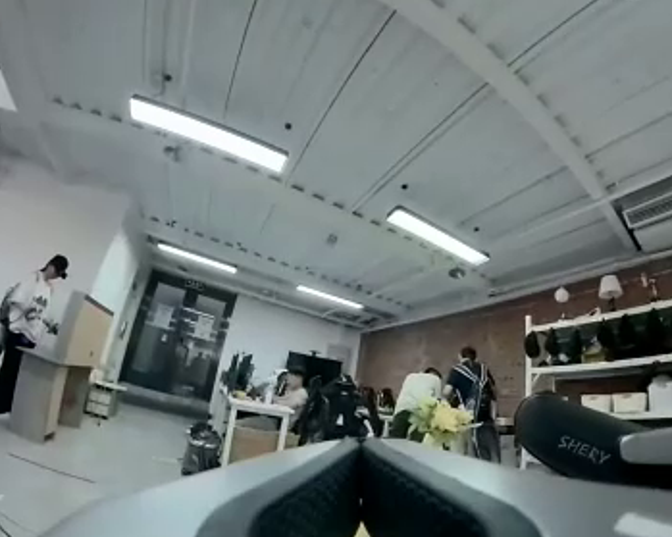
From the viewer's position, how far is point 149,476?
75.28 inches

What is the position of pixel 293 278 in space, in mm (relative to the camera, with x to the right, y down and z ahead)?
(-765, 168, 5216)

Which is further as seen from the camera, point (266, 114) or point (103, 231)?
point (103, 231)

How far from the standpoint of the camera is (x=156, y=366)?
478.2 cm

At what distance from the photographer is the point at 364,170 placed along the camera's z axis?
8.997 feet

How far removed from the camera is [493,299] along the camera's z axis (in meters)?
4.11

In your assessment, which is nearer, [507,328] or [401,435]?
[401,435]

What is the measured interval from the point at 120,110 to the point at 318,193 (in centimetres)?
220.7

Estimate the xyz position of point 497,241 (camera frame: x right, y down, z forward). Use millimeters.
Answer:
(1961, -362, 3236)

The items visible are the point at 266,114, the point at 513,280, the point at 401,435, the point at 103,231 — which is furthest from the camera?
the point at 513,280

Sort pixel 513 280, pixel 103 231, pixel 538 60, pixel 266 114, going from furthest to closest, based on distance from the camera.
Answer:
pixel 513 280 > pixel 103 231 > pixel 266 114 > pixel 538 60

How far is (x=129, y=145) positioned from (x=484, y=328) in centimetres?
509.3

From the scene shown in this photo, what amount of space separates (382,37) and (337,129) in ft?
2.82

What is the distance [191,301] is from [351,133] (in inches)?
180.49

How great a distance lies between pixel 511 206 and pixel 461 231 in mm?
714

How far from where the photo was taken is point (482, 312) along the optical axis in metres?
4.25

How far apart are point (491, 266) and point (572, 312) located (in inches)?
51.41

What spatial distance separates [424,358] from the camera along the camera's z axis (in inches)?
195.65

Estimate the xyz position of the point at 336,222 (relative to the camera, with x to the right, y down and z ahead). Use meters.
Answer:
(-0.003, -0.532, 3.329)

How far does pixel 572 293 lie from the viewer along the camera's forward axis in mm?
3044

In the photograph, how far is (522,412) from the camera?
0.24m

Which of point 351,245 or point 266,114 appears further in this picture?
point 351,245

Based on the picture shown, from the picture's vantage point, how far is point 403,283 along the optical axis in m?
4.96
